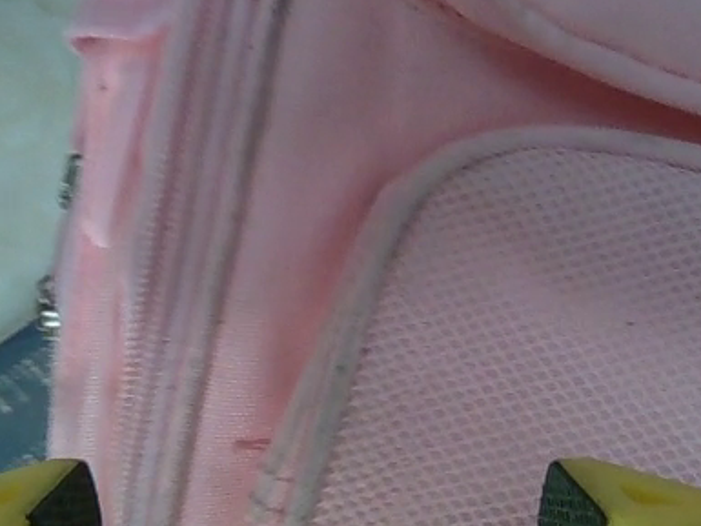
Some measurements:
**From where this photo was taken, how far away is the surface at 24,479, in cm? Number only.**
8.3

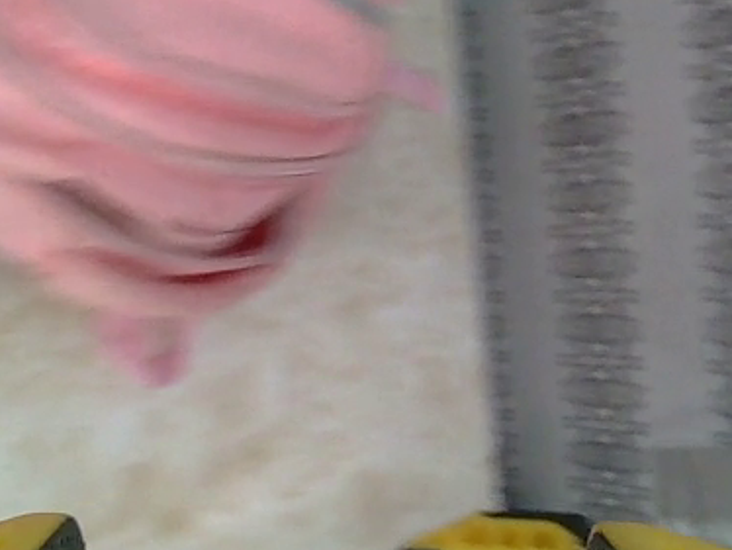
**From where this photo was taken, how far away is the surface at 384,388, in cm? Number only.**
59.1

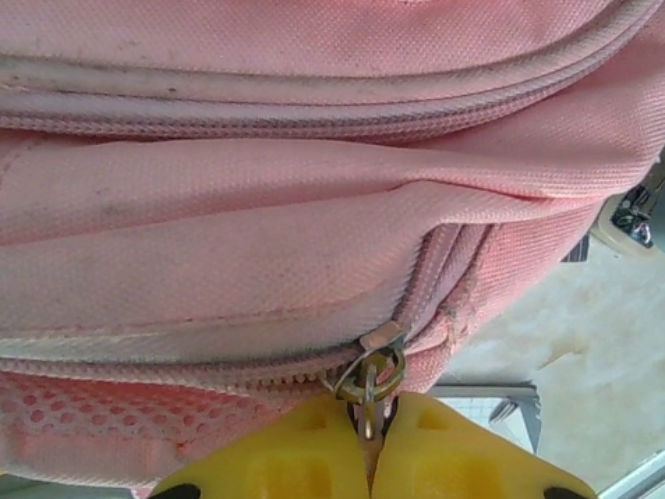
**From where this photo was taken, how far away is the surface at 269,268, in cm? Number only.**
7.5

